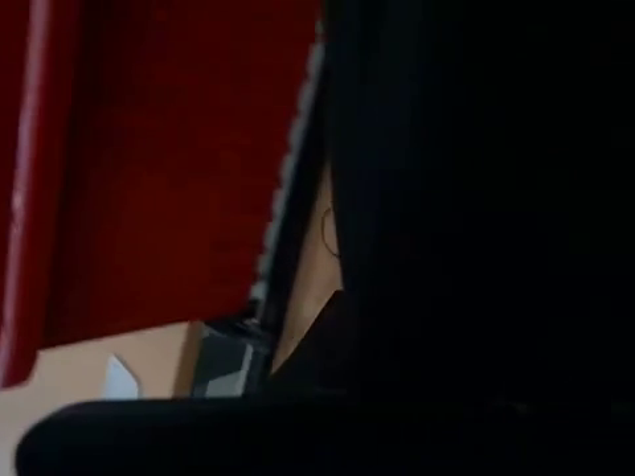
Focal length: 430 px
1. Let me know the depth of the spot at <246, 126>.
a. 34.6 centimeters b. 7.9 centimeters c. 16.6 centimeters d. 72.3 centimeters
a. 34.6 centimeters
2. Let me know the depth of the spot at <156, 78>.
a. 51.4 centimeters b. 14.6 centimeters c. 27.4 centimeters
c. 27.4 centimeters
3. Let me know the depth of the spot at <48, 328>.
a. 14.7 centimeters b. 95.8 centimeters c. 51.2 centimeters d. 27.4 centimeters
d. 27.4 centimeters
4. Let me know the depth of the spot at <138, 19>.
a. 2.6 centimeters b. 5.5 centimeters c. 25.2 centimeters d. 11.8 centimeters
c. 25.2 centimeters
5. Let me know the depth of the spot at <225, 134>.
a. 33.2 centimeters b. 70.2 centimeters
a. 33.2 centimeters
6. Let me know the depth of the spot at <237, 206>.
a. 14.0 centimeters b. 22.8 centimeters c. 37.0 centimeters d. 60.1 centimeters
c. 37.0 centimeters
